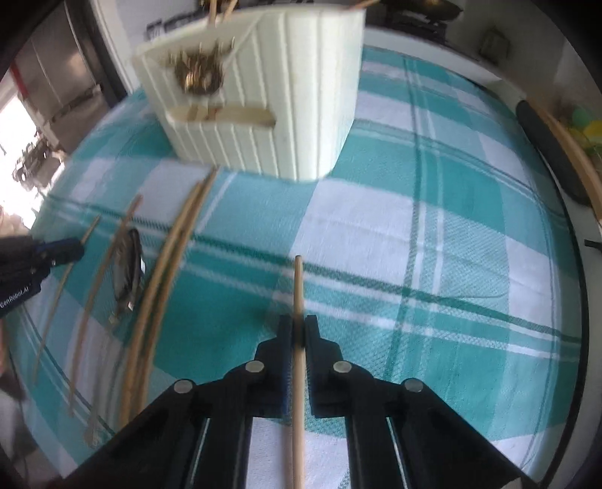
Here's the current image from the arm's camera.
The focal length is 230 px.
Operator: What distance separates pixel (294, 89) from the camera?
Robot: 9.9 centimetres
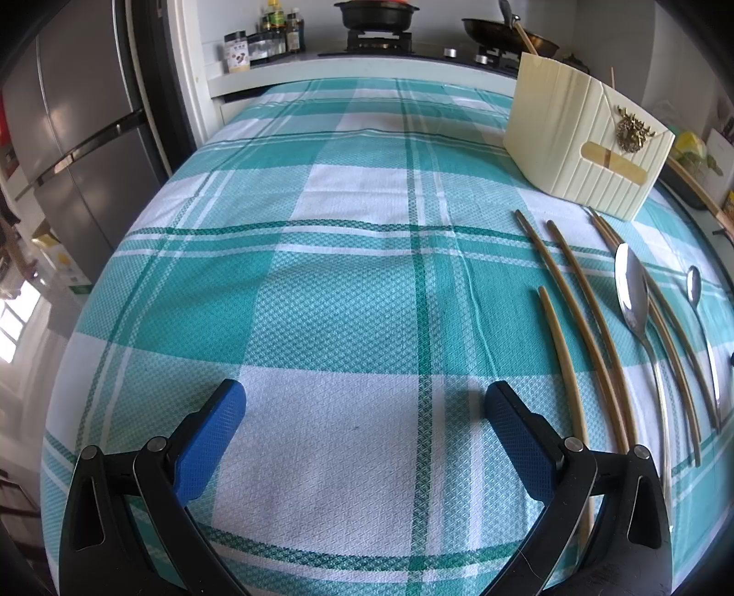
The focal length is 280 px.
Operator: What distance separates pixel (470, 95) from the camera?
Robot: 42.7 centimetres
